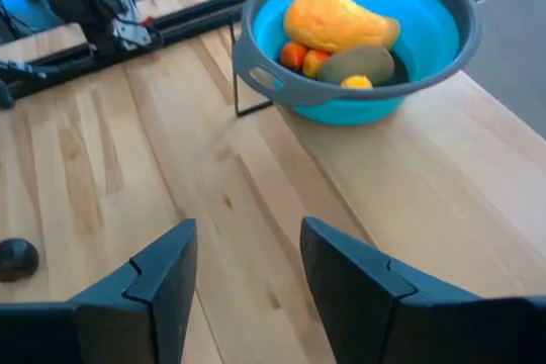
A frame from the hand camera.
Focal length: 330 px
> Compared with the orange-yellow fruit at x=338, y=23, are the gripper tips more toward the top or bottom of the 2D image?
bottom
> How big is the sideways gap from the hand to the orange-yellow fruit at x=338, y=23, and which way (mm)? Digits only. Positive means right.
100
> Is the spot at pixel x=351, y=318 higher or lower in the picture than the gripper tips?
lower
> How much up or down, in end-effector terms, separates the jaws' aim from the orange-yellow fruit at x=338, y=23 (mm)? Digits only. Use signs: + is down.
-87
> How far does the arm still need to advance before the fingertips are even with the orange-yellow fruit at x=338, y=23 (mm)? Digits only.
260
